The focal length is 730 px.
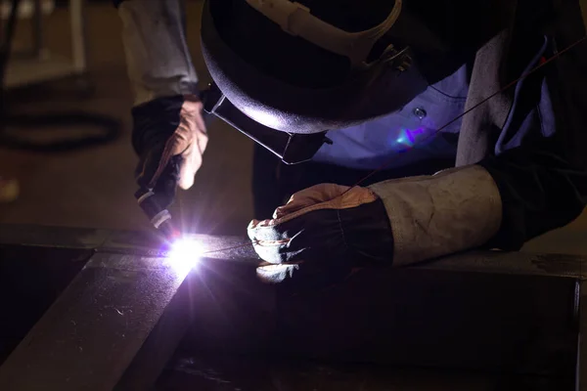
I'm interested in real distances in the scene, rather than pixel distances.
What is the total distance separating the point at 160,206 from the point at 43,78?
120 inches

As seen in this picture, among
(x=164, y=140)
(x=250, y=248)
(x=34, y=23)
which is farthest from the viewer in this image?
(x=34, y=23)

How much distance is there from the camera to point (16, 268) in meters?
1.34

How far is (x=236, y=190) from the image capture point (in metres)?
3.22

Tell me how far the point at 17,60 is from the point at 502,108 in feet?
12.5

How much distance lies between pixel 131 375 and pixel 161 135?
67 cm

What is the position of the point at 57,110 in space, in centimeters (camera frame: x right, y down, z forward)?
(-132, -47, 411)

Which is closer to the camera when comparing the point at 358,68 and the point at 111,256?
the point at 358,68

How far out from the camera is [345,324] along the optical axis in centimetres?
126

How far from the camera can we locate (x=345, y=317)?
4.13 feet

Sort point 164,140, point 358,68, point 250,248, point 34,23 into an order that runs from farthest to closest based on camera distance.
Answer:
point 34,23 > point 164,140 > point 250,248 > point 358,68

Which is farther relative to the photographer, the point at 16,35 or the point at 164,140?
the point at 16,35

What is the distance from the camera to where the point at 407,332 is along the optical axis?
1.25m

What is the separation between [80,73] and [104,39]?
1.00 m

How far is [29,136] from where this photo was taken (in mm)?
3848

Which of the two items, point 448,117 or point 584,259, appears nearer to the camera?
point 584,259

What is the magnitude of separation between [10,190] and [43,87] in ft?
5.02

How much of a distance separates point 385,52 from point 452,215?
0.98 ft

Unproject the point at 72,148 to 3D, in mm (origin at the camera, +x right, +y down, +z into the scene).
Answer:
(-1101, -237, 3668)

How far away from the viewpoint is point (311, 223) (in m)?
1.21

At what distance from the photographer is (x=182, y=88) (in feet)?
5.68

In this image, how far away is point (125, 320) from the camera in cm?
117

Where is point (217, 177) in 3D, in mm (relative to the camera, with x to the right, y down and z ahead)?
(-342, -82, 3316)
